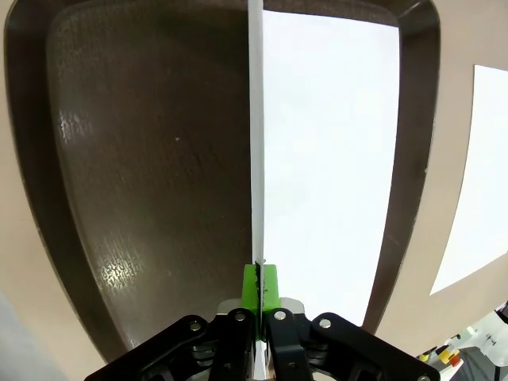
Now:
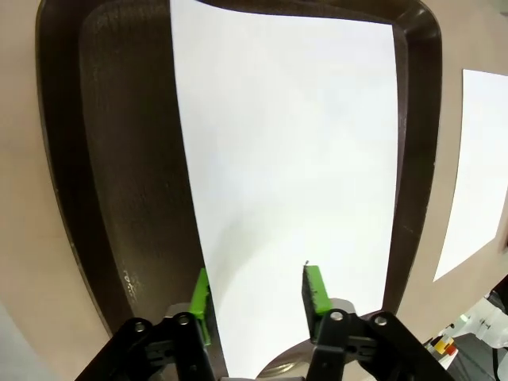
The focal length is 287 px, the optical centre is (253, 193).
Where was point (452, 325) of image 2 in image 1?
[458, 336]
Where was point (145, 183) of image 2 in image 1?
[107, 179]
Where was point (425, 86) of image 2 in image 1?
[420, 83]
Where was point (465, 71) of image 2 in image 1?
[477, 67]
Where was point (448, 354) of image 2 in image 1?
[451, 365]
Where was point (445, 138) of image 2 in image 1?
[448, 142]
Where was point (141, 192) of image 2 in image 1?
[103, 187]
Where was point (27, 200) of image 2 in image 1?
[11, 189]
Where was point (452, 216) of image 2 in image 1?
[455, 227]
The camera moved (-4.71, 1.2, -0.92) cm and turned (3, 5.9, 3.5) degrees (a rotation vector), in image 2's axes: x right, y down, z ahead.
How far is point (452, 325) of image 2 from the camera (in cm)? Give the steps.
In image 1: (458, 336)
Lens distortion: too large to triangulate
Depth by eye: about 72.1 cm
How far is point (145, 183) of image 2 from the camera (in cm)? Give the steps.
In image 1: (107, 179)
Lens distortion: too large to triangulate
Depth by eye: about 17.3 cm
